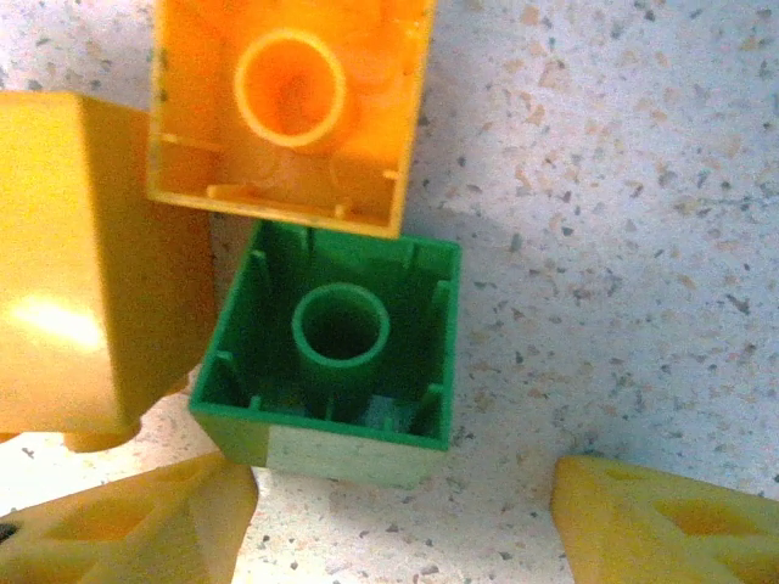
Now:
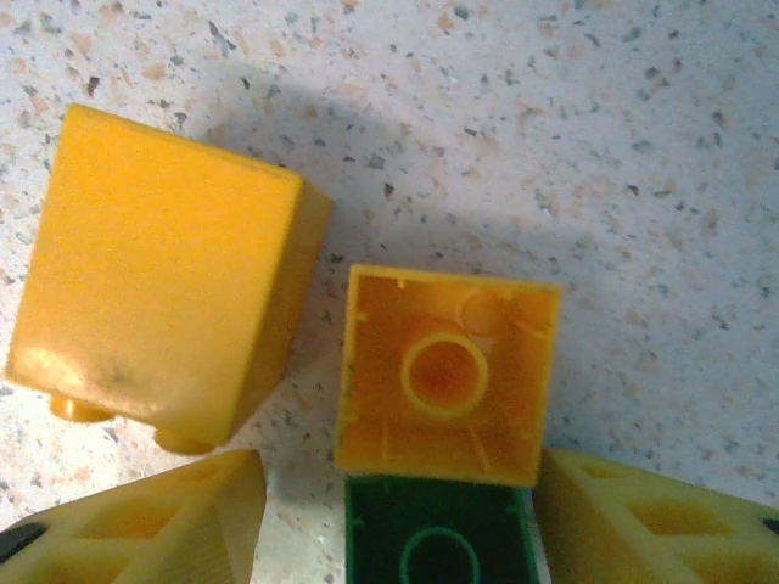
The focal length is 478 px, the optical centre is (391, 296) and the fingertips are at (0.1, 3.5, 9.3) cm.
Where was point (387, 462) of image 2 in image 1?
[216, 196]
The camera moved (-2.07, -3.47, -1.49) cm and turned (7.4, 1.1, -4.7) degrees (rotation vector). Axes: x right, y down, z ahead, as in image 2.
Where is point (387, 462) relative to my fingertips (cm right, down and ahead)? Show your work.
Same point in image 1: (216, 196)
Lens distortion: small
With the camera's turn undone = (216, 196) rotated by (-7.4, -1.1, 4.7) degrees = (215, 244)
Shift in y = 244 - 462 = -218 px
Pixels from centre = 244 - 296 = -52 px
Depth = (focal length * move down - pixels from centre * move ahead) / shift = (478 * (-3.47) - (-52) * (-1.49)) / (-218) = (-1658.66 - 77.48) / (-218) = -1736.14 / (-218) = 8.0 cm
Right of the camera = (x - centre x) * depth / focal length = (387 - 391) * 8.0 / 478 = -0.1 cm
Down from the camera = (y - centre y) * depth / focal length = (462 - 296) * 8.0 / 478 = 2.8 cm
Offset = (right, down, depth) - fingertips = (-0.1, 2.8, 8.0) - (0.1, 3.5, 9.3) = (-0.2, -0.7, -1.3) cm
Is that point where the fingertips would close? maybe
